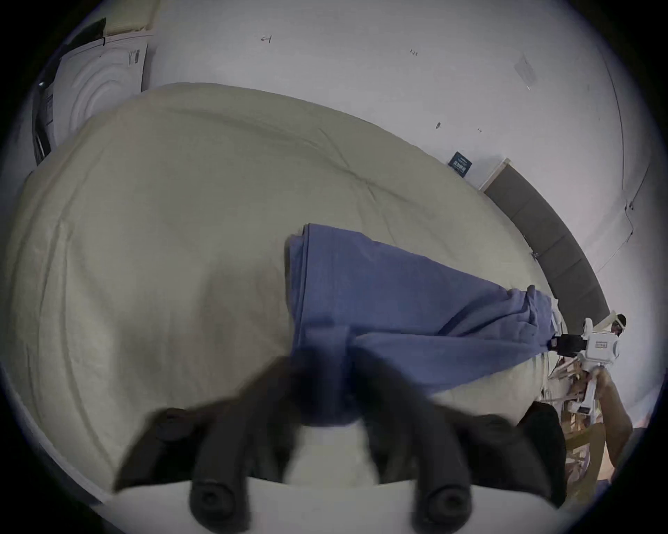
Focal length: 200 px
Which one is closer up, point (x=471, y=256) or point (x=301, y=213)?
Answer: point (x=301, y=213)
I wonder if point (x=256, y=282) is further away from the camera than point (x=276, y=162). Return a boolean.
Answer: false
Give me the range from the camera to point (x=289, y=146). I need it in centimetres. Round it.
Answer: 26 centimeters
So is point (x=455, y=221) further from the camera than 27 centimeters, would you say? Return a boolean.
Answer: true
